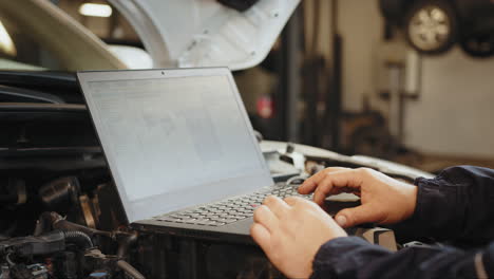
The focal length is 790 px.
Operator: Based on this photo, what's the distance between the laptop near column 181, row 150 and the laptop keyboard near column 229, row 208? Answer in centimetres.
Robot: About 12.0 cm apart.
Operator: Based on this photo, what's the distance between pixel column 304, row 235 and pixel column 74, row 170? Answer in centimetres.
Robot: About 44.8 cm apart.
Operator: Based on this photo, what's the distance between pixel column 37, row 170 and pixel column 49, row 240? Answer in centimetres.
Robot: About 20.3 cm apart.
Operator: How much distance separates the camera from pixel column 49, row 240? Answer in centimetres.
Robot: Looks like 97.4 cm.
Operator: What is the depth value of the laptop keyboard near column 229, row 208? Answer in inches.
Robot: Depth: 42.2 in.
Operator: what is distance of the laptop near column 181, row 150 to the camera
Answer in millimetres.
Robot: I'd estimate 1130 mm.
